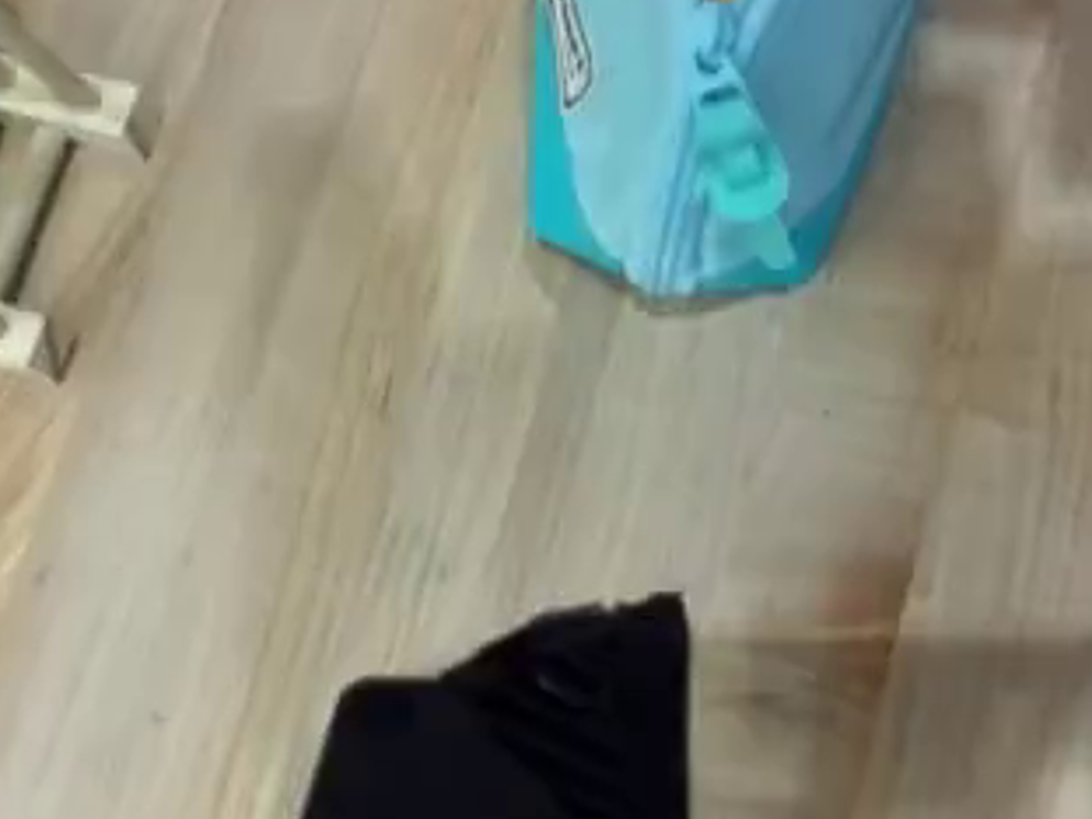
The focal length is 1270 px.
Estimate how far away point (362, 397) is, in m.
0.342
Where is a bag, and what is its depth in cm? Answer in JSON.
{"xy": [708, 99], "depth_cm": 26.0}
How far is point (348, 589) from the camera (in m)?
0.333
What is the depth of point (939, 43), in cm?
34.7
